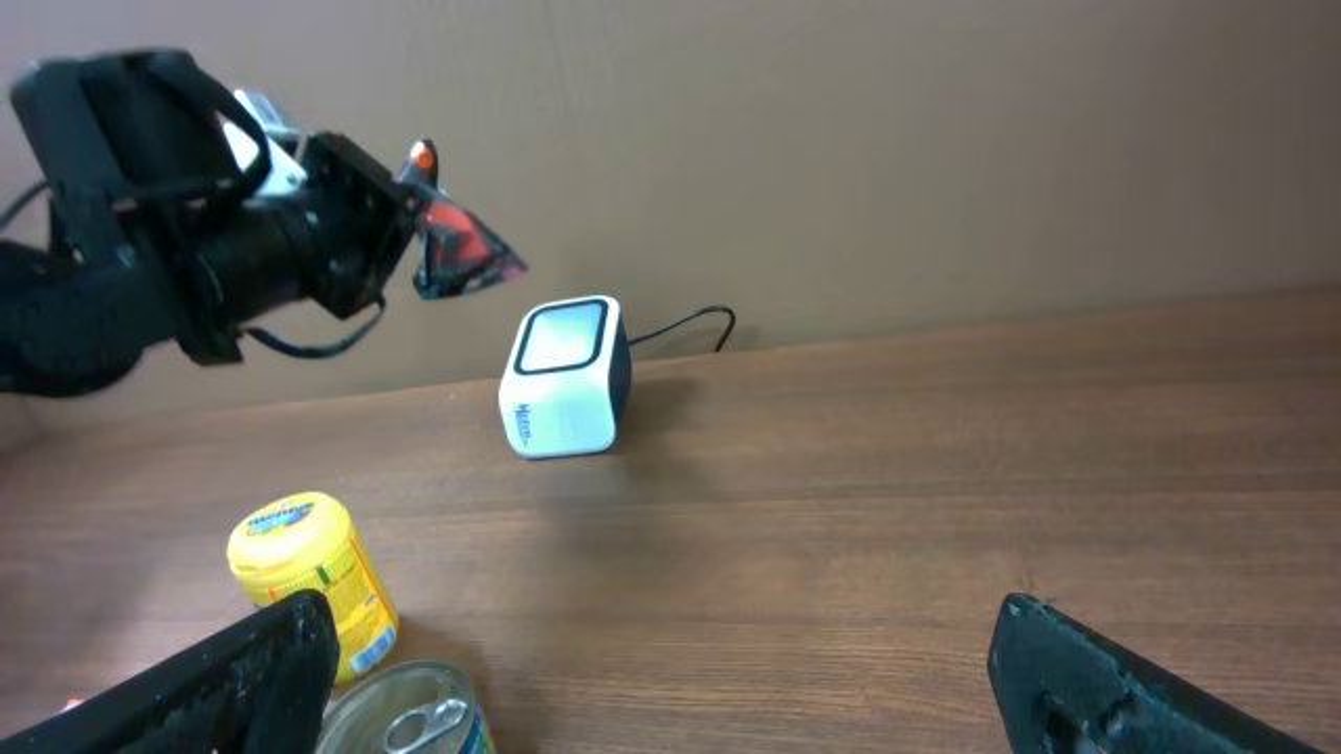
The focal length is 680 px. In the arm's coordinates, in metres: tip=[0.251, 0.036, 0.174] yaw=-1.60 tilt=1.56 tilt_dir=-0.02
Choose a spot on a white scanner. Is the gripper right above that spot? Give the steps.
White scanner: pixel (564, 378)
Going straight down, the gripper lands: below the image
Error right in the image ≈ -0.109 m
Error up in the image ≈ 0.393 m
Image right, in the arm's axes = (cos(yaw), sin(yaw)) = (cos(-1.60), sin(-1.60)) = (-0.029, -1.000)
Image up, in the arm's axes = (-sin(yaw), cos(yaw)) = (1.000, -0.029)
Move = error right * image right + error up * image up = -0.109 * (-0.029, -1.000) + 0.393 * (1.000, -0.029) = (0.396, 0.098) m
Goal = tip + move = (0.251, 0.036) + (0.396, 0.098) = (0.647, 0.134) m
Distance to move = sqrt(0.396^2 + 0.098^2) = 0.408 m
Lined up (within 0.02 m)? 0.408 >= 0.02, so no
